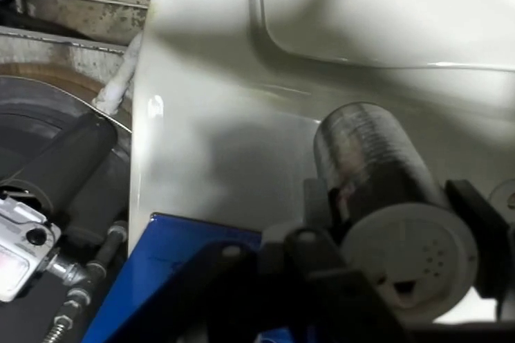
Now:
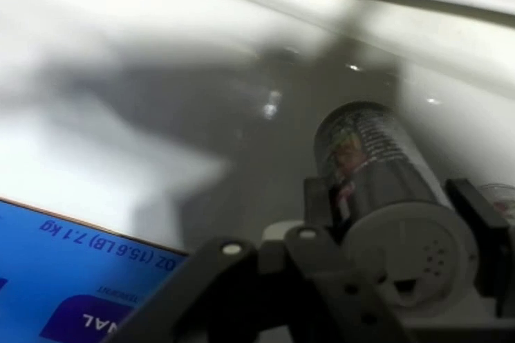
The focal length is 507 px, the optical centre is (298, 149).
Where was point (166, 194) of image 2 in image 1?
[300, 205]
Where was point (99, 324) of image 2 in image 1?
hidden
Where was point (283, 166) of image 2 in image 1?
hidden
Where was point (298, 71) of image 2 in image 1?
hidden
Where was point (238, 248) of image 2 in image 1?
on the gripper
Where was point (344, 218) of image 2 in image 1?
on the gripper
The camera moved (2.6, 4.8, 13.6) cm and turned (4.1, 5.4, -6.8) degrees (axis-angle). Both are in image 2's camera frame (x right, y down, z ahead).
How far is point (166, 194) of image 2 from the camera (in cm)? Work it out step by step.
In image 1: (300, 205)
Lens distortion: small
With the camera's turn undone = (300, 205) rotated by (-4.1, -5.4, 6.8) degrees = (243, 239)
Disparity in x = 243 − 166 = 77 px
Pixels from centre = 243 − 298 = -55 px
Depth = (focal length × move right − pixels from centre × move ahead) / disparity = (507 × 2.6 − (-55) × 13.6) / 77 = (1318.2 − (-748)) / 77 = 2066.2 / 77 = 26.8 cm
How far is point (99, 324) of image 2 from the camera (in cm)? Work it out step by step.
In image 1: hidden, so can't triangulate
Depth ≈ 22.1 cm
